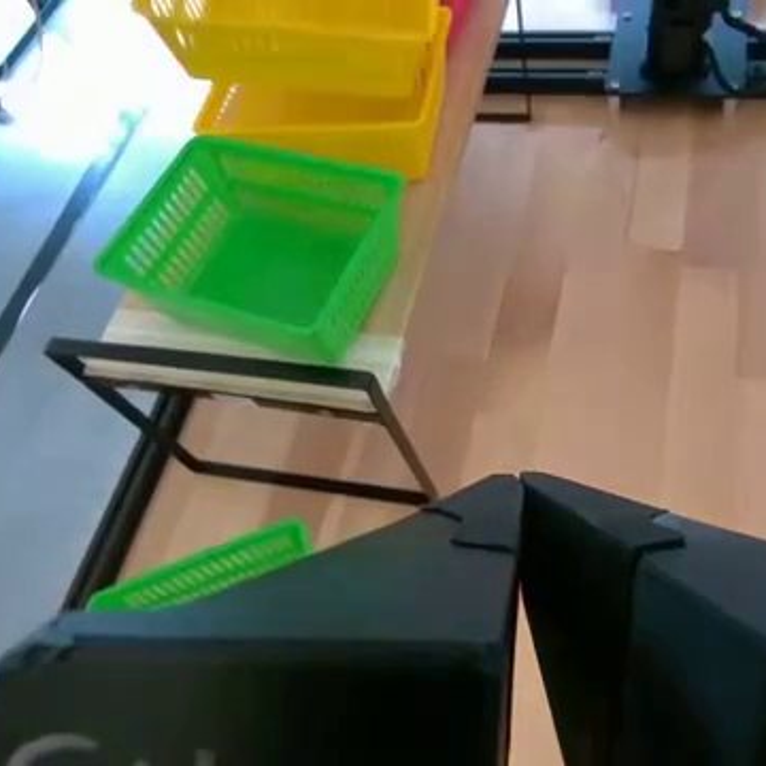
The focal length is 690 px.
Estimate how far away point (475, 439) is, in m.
0.53
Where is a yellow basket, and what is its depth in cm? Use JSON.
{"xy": [343, 45], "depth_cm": 41.7}
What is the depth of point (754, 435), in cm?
49.6
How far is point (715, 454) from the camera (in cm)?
49.3
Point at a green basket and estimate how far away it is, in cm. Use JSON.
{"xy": [258, 243], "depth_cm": 45.2}
